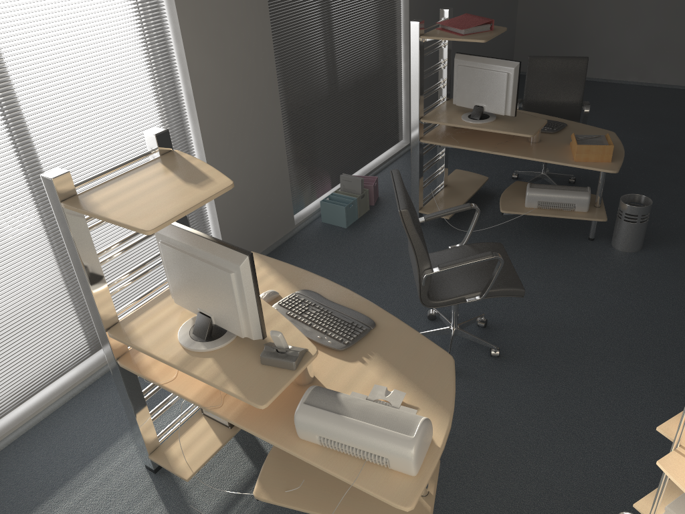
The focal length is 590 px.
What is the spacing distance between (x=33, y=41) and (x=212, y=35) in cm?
105

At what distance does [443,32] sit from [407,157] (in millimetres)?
2028

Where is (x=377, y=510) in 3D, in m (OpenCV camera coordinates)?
(0.14, 0.99, 2.32)

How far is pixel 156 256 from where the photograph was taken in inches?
102

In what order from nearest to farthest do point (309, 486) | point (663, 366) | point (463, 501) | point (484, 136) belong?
point (309, 486) → point (463, 501) → point (663, 366) → point (484, 136)

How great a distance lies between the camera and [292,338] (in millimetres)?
2297

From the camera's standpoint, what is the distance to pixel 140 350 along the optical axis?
230cm

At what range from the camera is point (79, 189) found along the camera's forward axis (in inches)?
126

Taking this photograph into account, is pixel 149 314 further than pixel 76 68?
No

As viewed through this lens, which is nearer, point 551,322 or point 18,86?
point 18,86

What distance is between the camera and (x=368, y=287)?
162 inches

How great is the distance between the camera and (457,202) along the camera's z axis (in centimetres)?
482

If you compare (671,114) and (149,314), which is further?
(671,114)

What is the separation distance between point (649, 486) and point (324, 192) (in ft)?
11.1

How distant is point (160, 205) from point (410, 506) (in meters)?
1.27

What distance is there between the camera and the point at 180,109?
366cm

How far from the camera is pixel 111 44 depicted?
3.28 meters

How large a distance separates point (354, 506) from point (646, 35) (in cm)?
719

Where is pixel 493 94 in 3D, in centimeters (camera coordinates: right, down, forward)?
(105, -113, 412)

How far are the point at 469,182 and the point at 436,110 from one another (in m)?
0.88

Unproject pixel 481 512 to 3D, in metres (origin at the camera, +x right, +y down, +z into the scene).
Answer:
(0.61, 1.12, 2.59)

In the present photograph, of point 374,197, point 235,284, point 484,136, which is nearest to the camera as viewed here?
point 235,284

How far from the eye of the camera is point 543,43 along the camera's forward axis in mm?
7993
